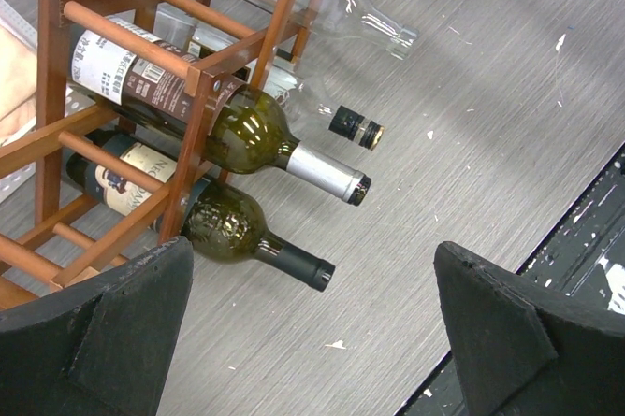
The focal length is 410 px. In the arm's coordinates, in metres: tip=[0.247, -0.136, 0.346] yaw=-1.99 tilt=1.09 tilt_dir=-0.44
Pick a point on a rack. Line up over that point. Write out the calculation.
Rack: at (69, 6)
Going straight down, the gripper lands at: (304, 268)
Offset right in the image ≈ -0.161 m
Offset up in the image ≈ 0.168 m
Image right, in the arm's axes = (cos(yaw), sin(yaw)) = (cos(-1.99), sin(-1.99)) = (-0.407, -0.913)
Image up, in the arm's axes = (-sin(yaw), cos(yaw)) = (0.913, -0.407)
Move = offset right · image right + offset up · image up = -0.161 · (-0.407, -0.913) + 0.168 · (0.913, -0.407) = (0.219, 0.079) m
Target = tip + move = (0.247, -0.136) + (0.219, 0.079) = (0.466, -0.057) m
Distance to move = √(0.219² + 0.079²) = 0.233 m
Lined up already (within 0.02 m)? 0.233 ≥ 0.02, so no
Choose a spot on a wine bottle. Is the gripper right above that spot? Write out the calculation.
Wine bottle: at (347, 18)
Going straight down, the gripper lands at: (304, 268)
Offset right in the image ≈ 0.037 m
Offset up in the image ≈ 0.229 m
Image right, in the arm's axes = (cos(yaw), sin(yaw)) = (cos(-1.99), sin(-1.99)) = (-0.407, -0.913)
Image up, in the arm's axes = (-sin(yaw), cos(yaw)) = (0.913, -0.407)
Move = offset right · image right + offset up · image up = 0.037 · (-0.407, -0.913) + 0.229 · (0.913, -0.407) = (0.194, -0.127) m
Target = tip + move = (0.247, -0.136) + (0.194, -0.127) = (0.441, -0.263) m
Distance to move = √(0.194² + (-0.127)²) = 0.232 m
Lined up (within 0.02 m)? 0.232 ≥ 0.02, so no
